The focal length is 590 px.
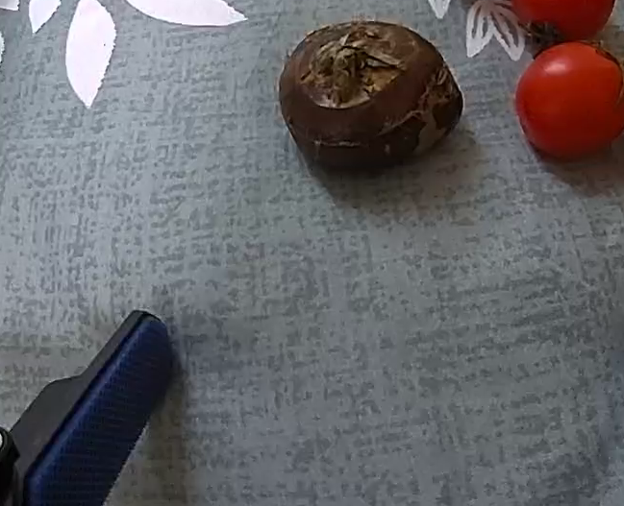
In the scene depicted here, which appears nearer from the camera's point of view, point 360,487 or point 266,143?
point 360,487

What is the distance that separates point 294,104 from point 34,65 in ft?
0.32

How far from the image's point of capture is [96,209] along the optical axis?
0.14m

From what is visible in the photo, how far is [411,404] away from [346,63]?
0.235ft

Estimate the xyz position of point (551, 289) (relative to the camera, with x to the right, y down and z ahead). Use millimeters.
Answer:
(48, 8, 113)

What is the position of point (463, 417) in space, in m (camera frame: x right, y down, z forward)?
(0.027, 0.031, 0.104)

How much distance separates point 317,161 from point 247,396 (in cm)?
5.3

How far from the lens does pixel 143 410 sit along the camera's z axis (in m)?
0.11

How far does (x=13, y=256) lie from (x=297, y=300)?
0.07 m

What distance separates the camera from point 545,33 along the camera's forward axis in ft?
0.46

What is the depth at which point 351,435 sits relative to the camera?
0.11m

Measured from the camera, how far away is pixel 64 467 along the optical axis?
7.9 centimetres

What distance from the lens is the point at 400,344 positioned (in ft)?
0.37

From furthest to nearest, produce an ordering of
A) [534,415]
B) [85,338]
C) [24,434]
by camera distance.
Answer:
[85,338] > [534,415] > [24,434]

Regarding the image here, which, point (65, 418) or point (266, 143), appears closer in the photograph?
point (65, 418)

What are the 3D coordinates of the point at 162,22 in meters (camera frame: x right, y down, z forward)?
(-0.048, -0.068, 0.168)

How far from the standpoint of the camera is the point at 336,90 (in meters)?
0.12

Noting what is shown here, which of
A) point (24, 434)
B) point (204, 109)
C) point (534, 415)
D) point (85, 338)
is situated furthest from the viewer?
point (204, 109)

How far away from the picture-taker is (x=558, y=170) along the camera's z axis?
12.6 cm

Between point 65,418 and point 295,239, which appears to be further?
point 295,239

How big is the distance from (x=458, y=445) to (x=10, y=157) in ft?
0.44

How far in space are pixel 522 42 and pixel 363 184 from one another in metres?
0.06

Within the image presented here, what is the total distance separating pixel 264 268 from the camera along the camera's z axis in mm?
124
